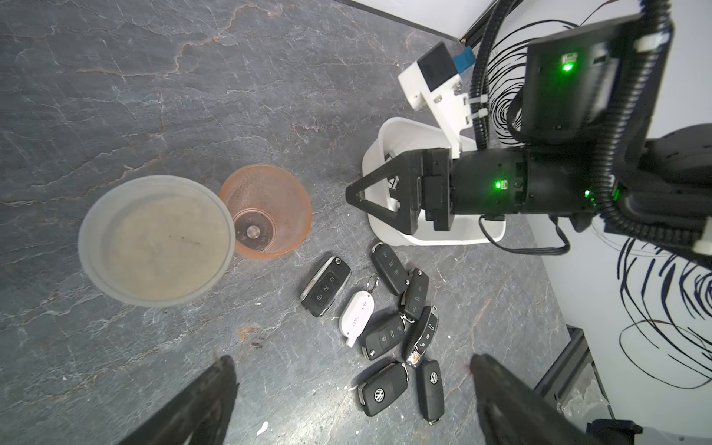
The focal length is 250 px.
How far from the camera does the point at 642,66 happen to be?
13.9 centimetres

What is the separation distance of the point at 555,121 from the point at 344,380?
296 millimetres

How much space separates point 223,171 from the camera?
268 millimetres

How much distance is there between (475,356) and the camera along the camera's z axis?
0.094 metres

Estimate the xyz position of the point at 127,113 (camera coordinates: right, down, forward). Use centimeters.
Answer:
(-21.4, -9.9, 23.6)

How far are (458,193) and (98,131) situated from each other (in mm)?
325

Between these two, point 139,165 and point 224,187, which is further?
point 139,165

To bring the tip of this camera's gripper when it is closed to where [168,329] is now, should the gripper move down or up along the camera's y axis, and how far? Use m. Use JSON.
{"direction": "down", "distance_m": 0.034}

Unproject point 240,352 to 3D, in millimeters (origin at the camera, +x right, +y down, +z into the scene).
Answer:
(-107, 114, 236)

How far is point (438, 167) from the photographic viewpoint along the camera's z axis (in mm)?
204

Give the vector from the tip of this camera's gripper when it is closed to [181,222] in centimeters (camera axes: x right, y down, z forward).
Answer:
(-9.2, -5.2, 3.8)

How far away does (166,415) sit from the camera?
0.215 ft

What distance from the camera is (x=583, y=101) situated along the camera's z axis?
6.27 inches

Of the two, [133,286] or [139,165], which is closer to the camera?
[133,286]

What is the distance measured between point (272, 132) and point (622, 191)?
32.4 cm

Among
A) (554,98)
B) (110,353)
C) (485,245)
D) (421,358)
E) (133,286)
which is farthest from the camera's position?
(485,245)

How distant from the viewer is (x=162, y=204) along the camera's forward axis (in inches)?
5.15

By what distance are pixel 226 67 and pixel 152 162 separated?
140 millimetres

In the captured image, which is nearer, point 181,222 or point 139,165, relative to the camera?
point 181,222

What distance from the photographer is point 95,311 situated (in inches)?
7.67

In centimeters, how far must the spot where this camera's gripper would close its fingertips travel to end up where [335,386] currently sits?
21.3

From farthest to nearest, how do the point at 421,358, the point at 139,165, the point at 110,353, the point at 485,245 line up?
the point at 485,245 > the point at 421,358 > the point at 139,165 > the point at 110,353

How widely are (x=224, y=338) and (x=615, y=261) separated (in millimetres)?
722

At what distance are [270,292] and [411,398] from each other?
22.2 centimetres

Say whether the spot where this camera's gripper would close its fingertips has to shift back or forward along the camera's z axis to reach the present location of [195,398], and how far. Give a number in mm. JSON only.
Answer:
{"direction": "back", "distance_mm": 23}

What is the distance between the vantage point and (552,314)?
540mm

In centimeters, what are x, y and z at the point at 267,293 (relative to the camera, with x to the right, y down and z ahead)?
(-8.9, 6.8, 26.1)
